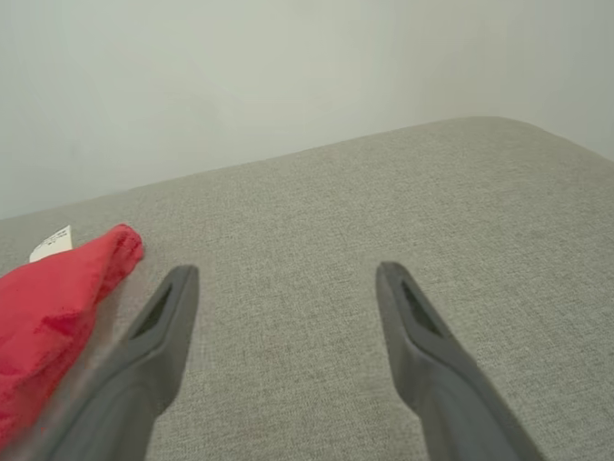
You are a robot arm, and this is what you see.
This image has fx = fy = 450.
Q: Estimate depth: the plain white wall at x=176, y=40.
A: ~535 millimetres.
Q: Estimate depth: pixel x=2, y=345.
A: ~188 millimetres.
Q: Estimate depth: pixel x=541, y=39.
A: ~600 millimetres.
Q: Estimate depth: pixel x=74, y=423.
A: ~65 millimetres.
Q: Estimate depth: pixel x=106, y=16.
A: ~512 millimetres.
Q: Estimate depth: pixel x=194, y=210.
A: ~343 millimetres.
